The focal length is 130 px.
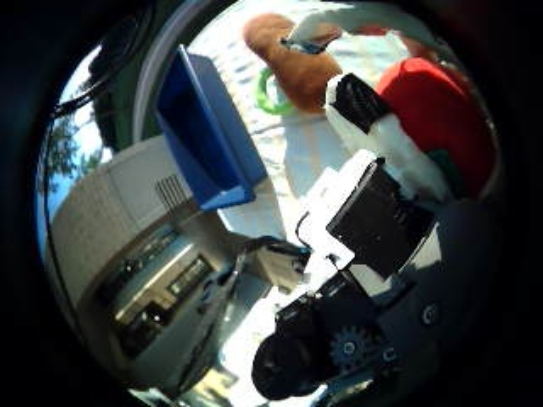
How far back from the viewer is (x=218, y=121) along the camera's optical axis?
0.587ft

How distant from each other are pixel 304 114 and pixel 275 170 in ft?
0.421

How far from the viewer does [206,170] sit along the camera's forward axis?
0.380 meters

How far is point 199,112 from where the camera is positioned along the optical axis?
0.296 m

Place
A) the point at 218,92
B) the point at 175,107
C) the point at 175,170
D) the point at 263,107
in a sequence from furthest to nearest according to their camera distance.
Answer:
the point at 175,170 → the point at 175,107 → the point at 218,92 → the point at 263,107

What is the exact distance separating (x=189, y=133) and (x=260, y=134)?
0.268 metres

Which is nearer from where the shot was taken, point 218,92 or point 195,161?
point 218,92

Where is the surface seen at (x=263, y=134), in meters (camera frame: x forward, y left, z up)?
(0.246, 0.013, 0.135)

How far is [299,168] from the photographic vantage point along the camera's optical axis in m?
0.247

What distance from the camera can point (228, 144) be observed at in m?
0.191

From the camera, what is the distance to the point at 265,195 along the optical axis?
0.332 m

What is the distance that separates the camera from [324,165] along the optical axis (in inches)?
8.53

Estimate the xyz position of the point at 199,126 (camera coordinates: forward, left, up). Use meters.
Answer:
(0.321, 0.212, 0.222)

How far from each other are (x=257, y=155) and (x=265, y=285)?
3.715 metres

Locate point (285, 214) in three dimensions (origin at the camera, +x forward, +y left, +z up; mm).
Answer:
(329, -40, -36)

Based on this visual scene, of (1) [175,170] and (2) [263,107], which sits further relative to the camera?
(1) [175,170]

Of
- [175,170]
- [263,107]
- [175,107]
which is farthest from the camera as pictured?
[175,170]

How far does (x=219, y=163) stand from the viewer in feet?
1.165

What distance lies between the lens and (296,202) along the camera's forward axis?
0.294 meters

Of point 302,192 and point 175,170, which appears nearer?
point 302,192

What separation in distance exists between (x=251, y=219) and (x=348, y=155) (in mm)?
334

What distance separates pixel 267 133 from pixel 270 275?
3.140 meters

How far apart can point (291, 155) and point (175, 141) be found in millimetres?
343
